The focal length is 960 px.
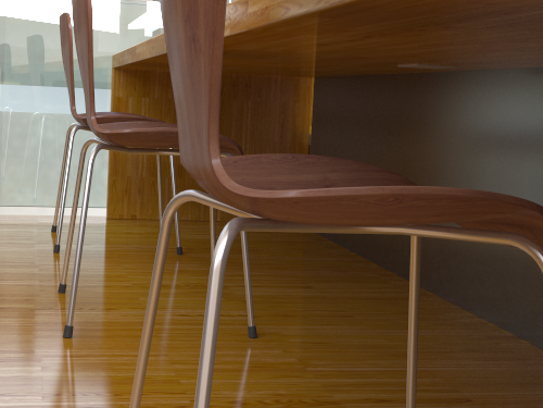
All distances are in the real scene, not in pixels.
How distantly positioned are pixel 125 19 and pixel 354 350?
2060 millimetres

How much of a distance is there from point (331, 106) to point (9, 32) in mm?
1190

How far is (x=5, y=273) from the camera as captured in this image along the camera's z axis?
2.40m

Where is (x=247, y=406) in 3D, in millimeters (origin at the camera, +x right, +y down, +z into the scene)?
(-38, 307, 1480)

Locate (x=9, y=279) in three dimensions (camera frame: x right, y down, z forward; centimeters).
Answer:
(-64, 18, 233)

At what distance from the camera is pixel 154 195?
3.58 metres

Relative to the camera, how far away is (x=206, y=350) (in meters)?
0.76

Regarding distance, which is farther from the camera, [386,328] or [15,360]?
[386,328]

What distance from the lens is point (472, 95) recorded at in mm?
2275

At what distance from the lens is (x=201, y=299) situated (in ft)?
7.31

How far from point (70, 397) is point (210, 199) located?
0.60 meters

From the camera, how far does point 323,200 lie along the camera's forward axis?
759 millimetres

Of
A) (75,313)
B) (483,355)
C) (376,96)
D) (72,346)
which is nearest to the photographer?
(72,346)

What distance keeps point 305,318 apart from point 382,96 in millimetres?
963

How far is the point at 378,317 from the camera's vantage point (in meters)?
2.16

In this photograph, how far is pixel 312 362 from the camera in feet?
5.74

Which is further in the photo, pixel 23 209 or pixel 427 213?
pixel 23 209

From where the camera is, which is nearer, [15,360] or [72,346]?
[15,360]

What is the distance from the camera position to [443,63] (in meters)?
2.00

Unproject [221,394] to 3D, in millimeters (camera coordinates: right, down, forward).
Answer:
(-81, 300, 1531)

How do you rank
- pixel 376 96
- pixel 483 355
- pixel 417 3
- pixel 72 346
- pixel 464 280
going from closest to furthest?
pixel 417 3, pixel 72 346, pixel 483 355, pixel 464 280, pixel 376 96

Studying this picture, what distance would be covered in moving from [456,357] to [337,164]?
842 mm

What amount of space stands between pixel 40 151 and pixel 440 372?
2.15 meters
